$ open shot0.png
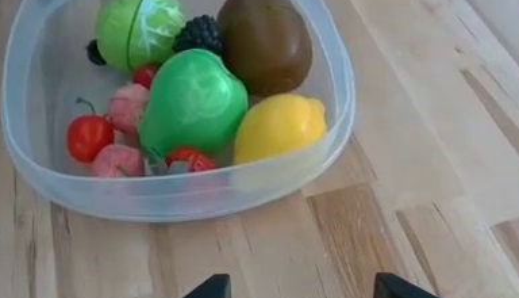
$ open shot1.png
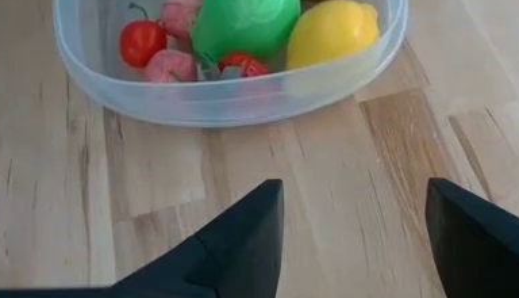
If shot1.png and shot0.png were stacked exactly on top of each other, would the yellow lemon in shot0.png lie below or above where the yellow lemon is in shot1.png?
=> below
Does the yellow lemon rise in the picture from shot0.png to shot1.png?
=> yes
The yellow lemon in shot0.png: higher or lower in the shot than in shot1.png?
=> lower
